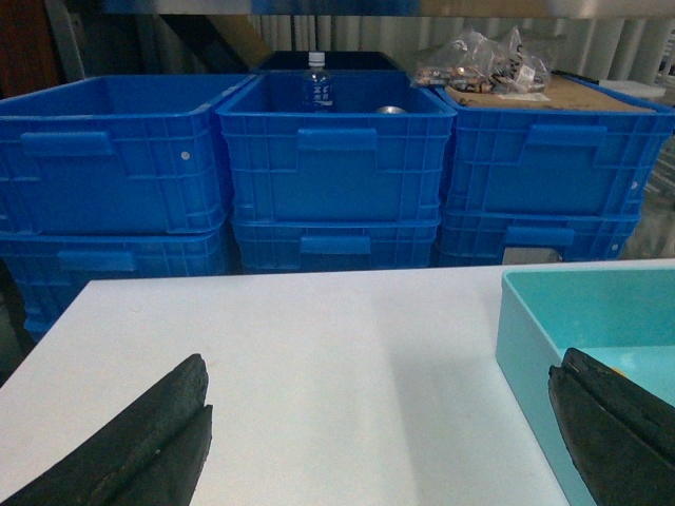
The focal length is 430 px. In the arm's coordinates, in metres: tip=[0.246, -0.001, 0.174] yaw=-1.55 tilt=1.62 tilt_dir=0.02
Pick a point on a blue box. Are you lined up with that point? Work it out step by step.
Blue box: pixel (525, 337)
Where the gripper would land if lowered straight down: below the image
Gap right in the image ~ 0.151 m
Gap up in the image ~ 0.218 m
Image right, in the arm's axes = (cos(yaw), sin(yaw)) = (cos(-1.55), sin(-1.55)) = (0.021, -1.000)
Image up, in the arm's axes = (-sin(yaw), cos(yaw)) = (1.000, 0.021)
Move = gap right * image right + gap up * image up = 0.151 * (0.021, -1.000) + 0.218 * (1.000, 0.021) = (0.221, -0.146) m
New position = tip + move = (0.246, -0.001) + (0.221, -0.146) = (0.467, -0.147) m
Length of the move = sqrt(0.221**2 + (-0.146)**2) = 0.265 m
Lined up (within 0.02 m)? 0.265 >= 0.02, so no
